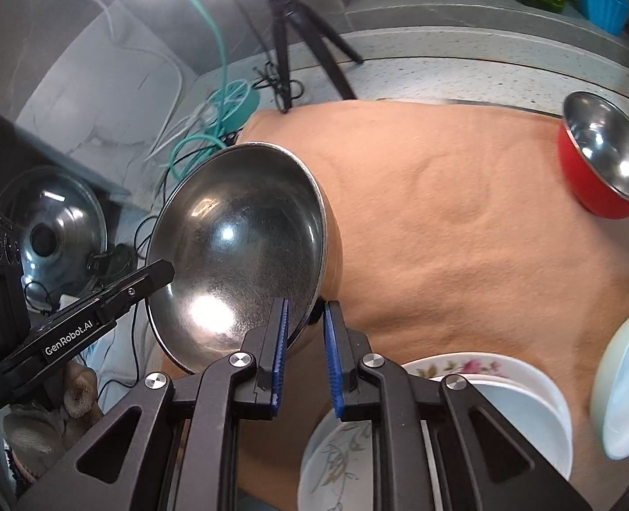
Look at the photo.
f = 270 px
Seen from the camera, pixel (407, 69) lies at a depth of 297 millimeters.
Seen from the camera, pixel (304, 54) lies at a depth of 352 millimeters.
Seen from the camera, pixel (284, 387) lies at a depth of 213 millimeters.
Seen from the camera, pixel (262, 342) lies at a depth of 91 millimeters.
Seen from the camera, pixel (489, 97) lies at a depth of 237 millimeters.
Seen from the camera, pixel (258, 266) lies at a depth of 175 millimeters.
